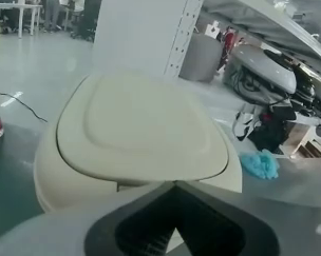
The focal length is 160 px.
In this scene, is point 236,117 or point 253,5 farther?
point 236,117

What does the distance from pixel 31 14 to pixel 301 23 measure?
5076 millimetres

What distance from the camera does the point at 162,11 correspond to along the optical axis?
13.84 inches

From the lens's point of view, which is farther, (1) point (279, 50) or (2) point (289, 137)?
(2) point (289, 137)

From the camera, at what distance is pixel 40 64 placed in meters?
1.901

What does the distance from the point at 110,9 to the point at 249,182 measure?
2.994 ft

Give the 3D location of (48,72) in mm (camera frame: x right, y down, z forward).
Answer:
(-1490, -699, 1804)

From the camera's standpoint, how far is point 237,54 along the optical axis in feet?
2.509

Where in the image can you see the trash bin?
[133, 138]

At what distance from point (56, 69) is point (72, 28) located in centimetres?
263.8

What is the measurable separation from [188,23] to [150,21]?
0.521ft

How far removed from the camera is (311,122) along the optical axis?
821 mm

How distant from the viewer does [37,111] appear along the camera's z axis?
1.198 m

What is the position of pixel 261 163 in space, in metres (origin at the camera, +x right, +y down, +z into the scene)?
(0.562, 0.216, 0.805)

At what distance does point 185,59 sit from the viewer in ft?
2.198

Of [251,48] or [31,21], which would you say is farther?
[31,21]

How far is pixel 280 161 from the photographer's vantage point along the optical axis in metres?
0.924

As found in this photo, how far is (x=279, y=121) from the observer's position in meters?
0.650
